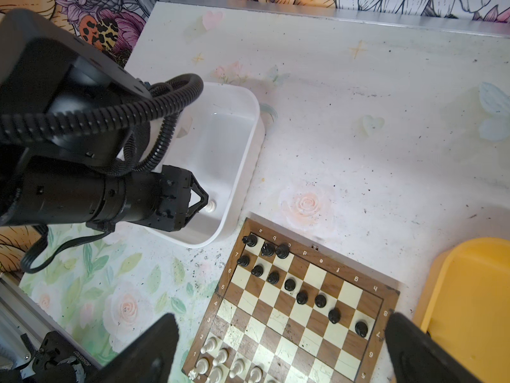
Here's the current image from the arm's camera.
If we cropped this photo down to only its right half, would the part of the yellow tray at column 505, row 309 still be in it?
Yes
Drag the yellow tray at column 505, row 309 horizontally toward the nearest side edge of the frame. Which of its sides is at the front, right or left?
Right
